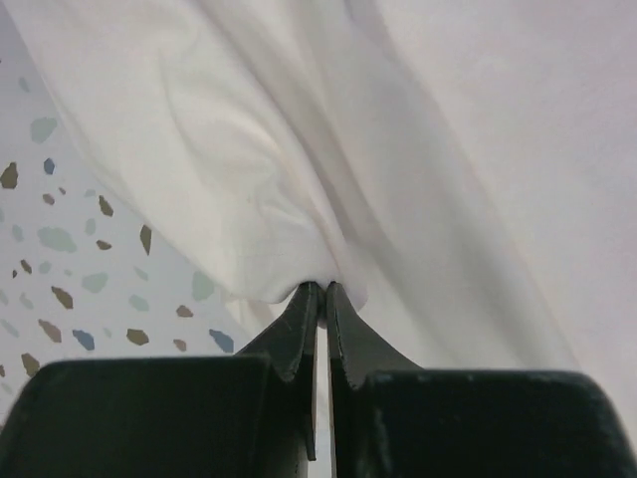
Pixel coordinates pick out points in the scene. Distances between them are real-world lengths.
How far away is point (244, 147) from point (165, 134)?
0.044 metres

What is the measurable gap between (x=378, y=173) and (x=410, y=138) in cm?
2.3

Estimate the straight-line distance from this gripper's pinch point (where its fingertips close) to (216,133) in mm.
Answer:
76

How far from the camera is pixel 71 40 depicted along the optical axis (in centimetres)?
17.4

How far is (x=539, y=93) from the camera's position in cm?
17.7

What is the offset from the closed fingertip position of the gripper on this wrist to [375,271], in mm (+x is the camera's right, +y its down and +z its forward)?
(28, -4, 66)

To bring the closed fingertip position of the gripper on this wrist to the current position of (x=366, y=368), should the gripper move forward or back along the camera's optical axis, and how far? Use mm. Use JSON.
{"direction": "back", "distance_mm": 77}

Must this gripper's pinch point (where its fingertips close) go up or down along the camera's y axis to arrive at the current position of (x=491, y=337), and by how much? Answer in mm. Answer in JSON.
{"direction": "down", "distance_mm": 32}

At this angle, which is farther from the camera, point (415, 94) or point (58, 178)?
point (58, 178)

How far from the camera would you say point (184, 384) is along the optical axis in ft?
0.107

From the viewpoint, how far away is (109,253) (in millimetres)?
243

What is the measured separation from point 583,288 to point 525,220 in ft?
0.155

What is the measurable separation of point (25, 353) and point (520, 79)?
1.173ft

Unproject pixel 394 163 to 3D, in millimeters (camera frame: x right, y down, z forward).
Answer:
(34, -41, 197)

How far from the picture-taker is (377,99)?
7.46 inches

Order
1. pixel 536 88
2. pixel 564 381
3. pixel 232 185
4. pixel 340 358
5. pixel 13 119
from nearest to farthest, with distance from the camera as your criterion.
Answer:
1. pixel 564 381
2. pixel 340 358
3. pixel 232 185
4. pixel 536 88
5. pixel 13 119

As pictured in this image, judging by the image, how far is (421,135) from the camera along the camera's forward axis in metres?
0.191

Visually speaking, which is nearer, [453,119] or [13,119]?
[453,119]

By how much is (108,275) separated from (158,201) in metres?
0.106

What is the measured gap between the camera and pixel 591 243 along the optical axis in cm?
19.1

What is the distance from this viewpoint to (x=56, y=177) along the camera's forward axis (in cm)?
23.5

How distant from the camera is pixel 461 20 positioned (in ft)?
0.574

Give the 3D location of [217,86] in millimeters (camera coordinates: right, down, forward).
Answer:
(-43, -63, 153)

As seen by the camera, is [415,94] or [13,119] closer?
[415,94]

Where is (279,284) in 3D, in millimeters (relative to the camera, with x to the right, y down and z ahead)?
(-18, 15, 149)

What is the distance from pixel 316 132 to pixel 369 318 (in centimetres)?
10.6

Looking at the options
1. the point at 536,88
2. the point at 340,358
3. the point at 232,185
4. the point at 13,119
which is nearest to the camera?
the point at 340,358
